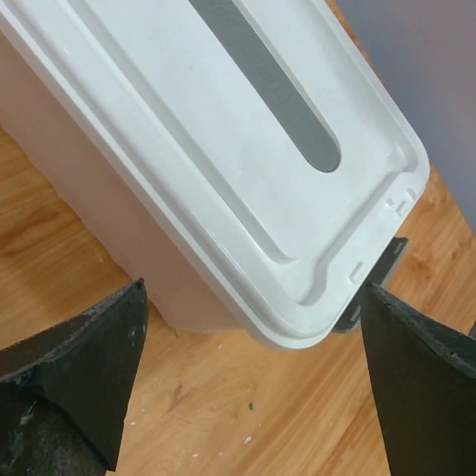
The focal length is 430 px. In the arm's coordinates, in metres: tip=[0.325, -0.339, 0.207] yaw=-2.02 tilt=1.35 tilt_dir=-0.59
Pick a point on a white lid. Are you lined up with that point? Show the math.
White lid: pixel (281, 227)
Spot straight below the gripper: (103, 359)
Offset right in the picture ≈ 0.040 m
Offset up in the picture ≈ 0.051 m
Picture right, in the arm's axes = (cos(yaw), sin(yaw)) = (cos(-2.02), sin(-2.02)) = (-0.434, -0.901)
Picture up, in the arm's axes = (-sin(yaw), cos(yaw)) = (0.901, -0.434)
Move = offset right * picture right + offset up * picture up = 0.040 * (-0.434, -0.901) + 0.051 * (0.901, -0.434) = (0.029, -0.058) m
Goal = tip + move = (0.325, -0.339) + (0.029, -0.058) = (0.354, -0.397) m
Distance to move = sqrt(0.029^2 + (-0.058)^2) = 0.065 m
Lined up (within 0.02 m)? 0.065 >= 0.02, so no
